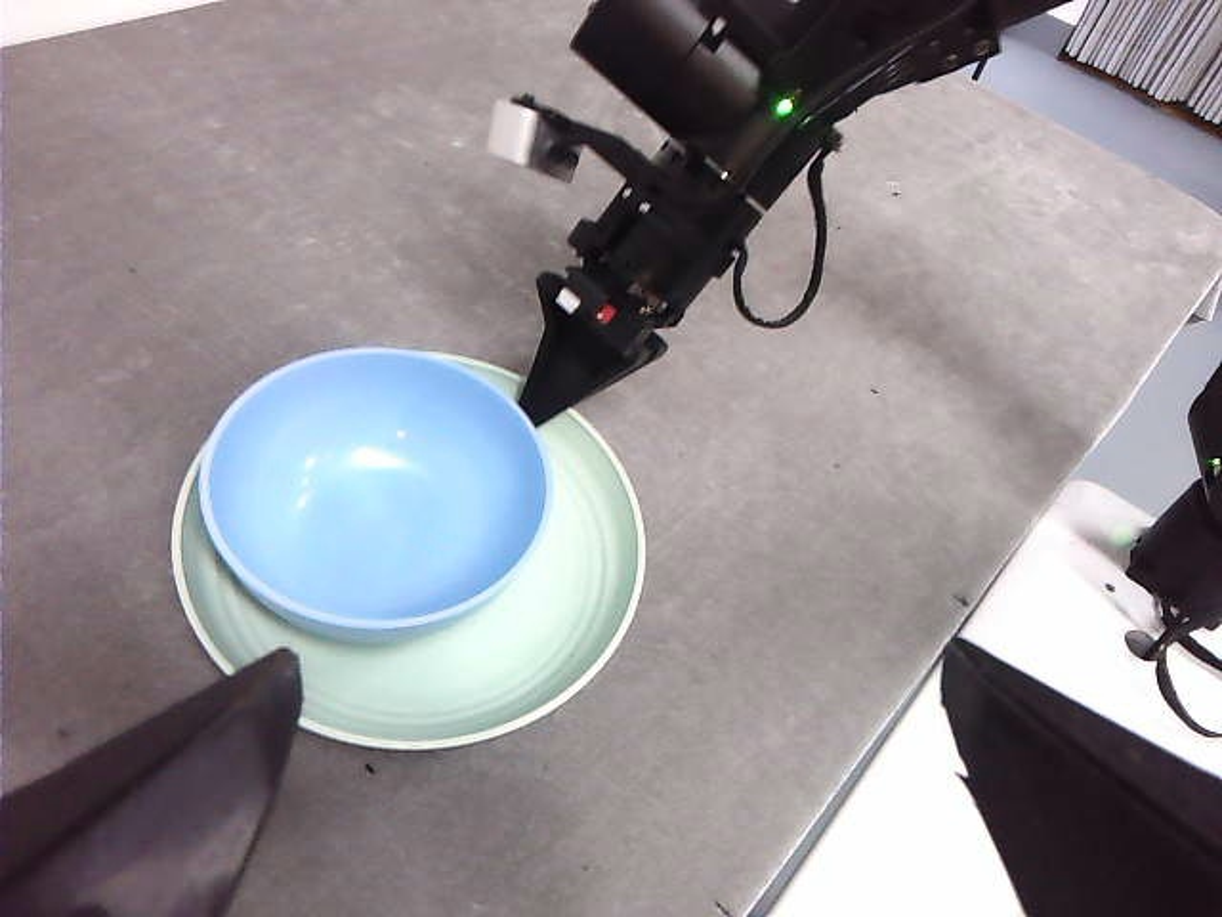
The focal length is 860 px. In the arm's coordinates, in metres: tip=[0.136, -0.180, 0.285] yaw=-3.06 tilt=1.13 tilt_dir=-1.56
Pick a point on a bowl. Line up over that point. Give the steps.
Bowl: pixel (373, 486)
Spot straight below the gripper: below the image
Error right in the image ≈ -0.094 m
Error up in the image ≈ 0.227 m
Image right, in the arm's axes = (cos(yaw), sin(yaw)) = (cos(-3.06), sin(-3.06)) = (-0.997, -0.082)
Image up, in the arm's axes = (-sin(yaw), cos(yaw)) = (0.082, -0.997)
Move = error right × image right + error up × image up = -0.094 × (-0.997, -0.082) + 0.227 × (0.082, -0.997) = (0.112, -0.219) m
New position = tip + move = (0.136, -0.180) + (0.112, -0.219) = (0.248, -0.399) m
Distance to move = √(0.112² + (-0.219)²) = 0.246 m
Lined up to begin with (within 0.02 m)? 0.246 ≥ 0.02, so no
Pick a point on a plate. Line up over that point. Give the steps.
Plate: pixel (571, 593)
Spot straight below the gripper: below the image
Error right in the image ≈ 0.009 m
Error up in the image ≈ 0.186 m
Image right, in the arm's axes = (cos(yaw), sin(yaw)) = (cos(-3.06), sin(-3.06)) = (-0.997, -0.082)
Image up, in the arm's axes = (-sin(yaw), cos(yaw)) = (0.082, -0.997)
Move = error right × image right + error up × image up = 0.009 × (-0.997, -0.082) + 0.186 × (0.082, -0.997) = (0.006, -0.186) m
New position = tip + move = (0.136, -0.180) + (0.006, -0.186) = (0.142, -0.366) m
Distance to move = √(0.006² + (-0.186)²) = 0.186 m
Lined up to begin with (within 0.02 m)? 0.186 ≥ 0.02, so no
